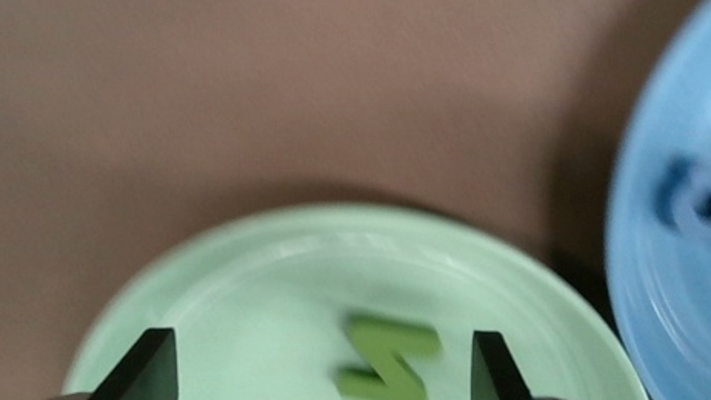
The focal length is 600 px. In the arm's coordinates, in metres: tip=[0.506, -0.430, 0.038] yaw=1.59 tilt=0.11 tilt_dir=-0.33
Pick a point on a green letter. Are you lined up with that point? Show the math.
Green letter: at (388, 359)
Where the gripper would land: (335, 304)
Offset right in the image: about 0.018 m
Offset up in the image: about -0.017 m
Image right, in the arm's axes = (cos(yaw), sin(yaw)) = (cos(1.59), sin(1.59)) = (-0.019, 1.000)
Image up, in the arm's axes = (-sin(yaw), cos(yaw)) = (-1.000, -0.019)
Move = offset right * image right + offset up * image up = 0.018 * (-0.019, 1.000) + (-0.017) * (-1.000, -0.019) = (0.017, 0.018) m
Target = tip + move = (0.506, -0.430) + (0.017, 0.018) = (0.523, -0.412) m
Distance to move = sqrt(0.017^2 + 0.018^2) = 0.025 m
Lined up (within 0.02 m)? 0.025 >= 0.02, so no
